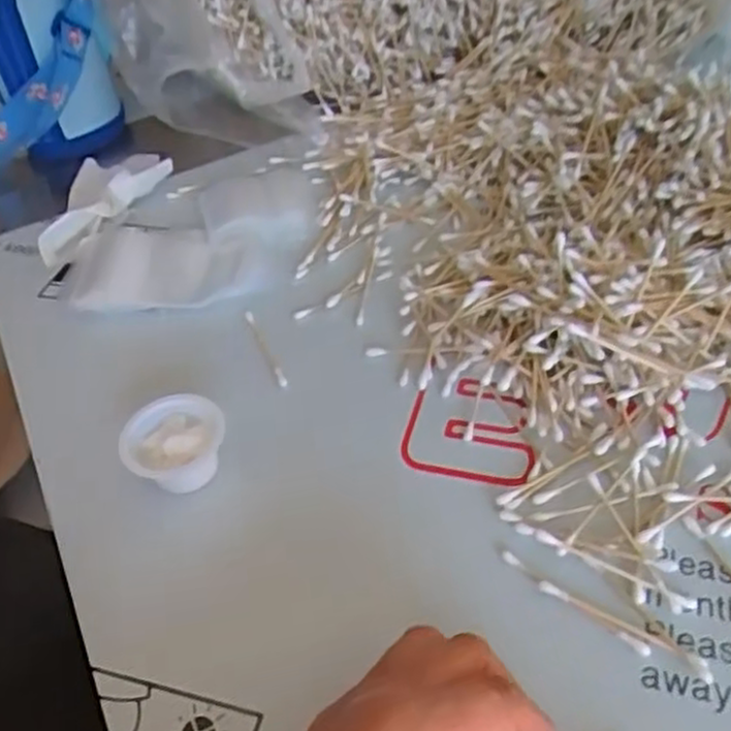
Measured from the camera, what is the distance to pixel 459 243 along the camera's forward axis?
50.6cm

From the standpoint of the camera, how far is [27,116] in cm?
63.9

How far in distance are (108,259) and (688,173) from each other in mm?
388

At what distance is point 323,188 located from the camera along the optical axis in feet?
1.921

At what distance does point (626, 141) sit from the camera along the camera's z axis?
51.6 centimetres

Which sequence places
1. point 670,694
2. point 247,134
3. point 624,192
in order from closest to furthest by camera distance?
1. point 670,694
2. point 624,192
3. point 247,134

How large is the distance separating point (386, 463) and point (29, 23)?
45.7 centimetres

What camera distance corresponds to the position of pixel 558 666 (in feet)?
1.061

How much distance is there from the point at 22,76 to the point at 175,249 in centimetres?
21.5

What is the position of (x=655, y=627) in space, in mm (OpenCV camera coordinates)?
(124, 112, 328)

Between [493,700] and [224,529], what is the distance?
18.8cm

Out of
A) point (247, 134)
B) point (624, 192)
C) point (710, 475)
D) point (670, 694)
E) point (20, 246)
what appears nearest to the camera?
point (670, 694)

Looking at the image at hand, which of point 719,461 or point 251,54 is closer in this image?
point 719,461

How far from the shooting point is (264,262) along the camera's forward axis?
20.47 inches

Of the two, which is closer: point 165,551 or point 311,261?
point 165,551

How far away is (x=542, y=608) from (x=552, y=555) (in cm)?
2.4

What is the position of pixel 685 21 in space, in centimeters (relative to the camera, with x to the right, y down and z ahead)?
(25.7, -27.7, 61.6)

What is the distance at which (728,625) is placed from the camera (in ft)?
1.071

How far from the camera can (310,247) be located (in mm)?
530

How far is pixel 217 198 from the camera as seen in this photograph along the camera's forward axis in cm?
58.1

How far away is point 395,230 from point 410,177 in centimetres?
6.4

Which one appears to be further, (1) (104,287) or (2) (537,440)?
(1) (104,287)

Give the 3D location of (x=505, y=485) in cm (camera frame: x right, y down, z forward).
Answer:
(7.0, 6.1, 38.6)
